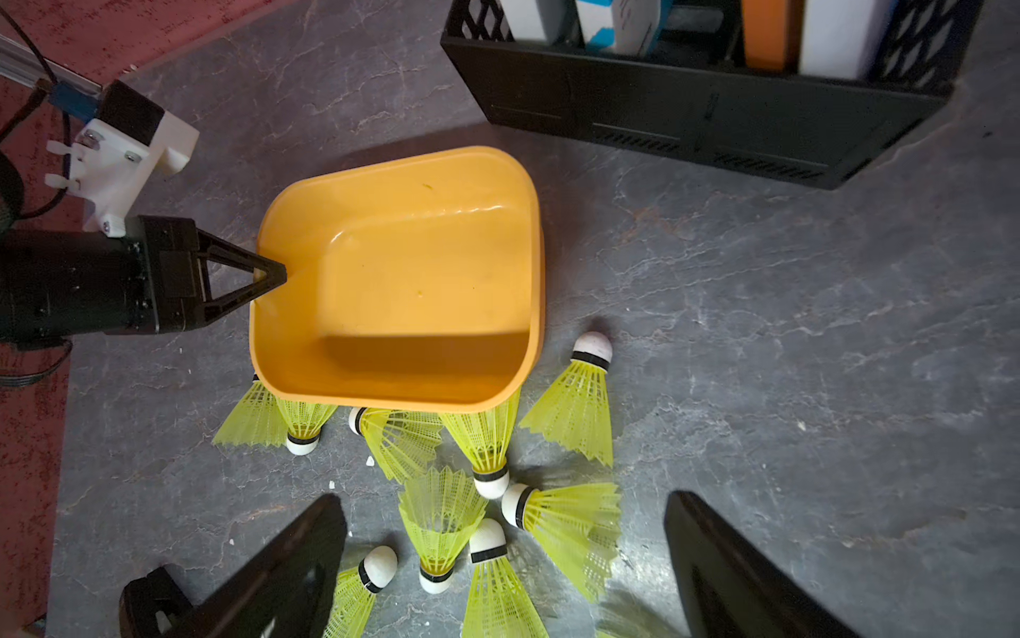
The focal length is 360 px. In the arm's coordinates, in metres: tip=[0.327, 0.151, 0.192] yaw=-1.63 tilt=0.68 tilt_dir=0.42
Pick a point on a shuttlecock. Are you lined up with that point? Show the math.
Shuttlecock: at (441, 501)
Going straight down, the gripper lands at: (587, 422)
Gap right in the picture ≈ -0.112 m
Gap up in the picture ≈ -0.062 m
Picture right, in the arm's axes = (cos(yaw), sin(yaw)) = (cos(-1.63), sin(-1.63)) = (-0.059, -0.998)
Picture up, in the arm's axes = (-sin(yaw), cos(yaw)) = (0.998, -0.059)
Move = gap right × picture right + gap up × picture up = -0.112 × (-0.059, -0.998) + (-0.062) × (0.998, -0.059) = (-0.055, 0.115) m
Goal = tip + move = (0.327, 0.151) + (-0.055, 0.115) = (0.272, 0.266) m
Distance to move = √((-0.055)² + 0.115²) = 0.127 m
Lined up (within 0.02 m)? 0.127 ≥ 0.02, so no
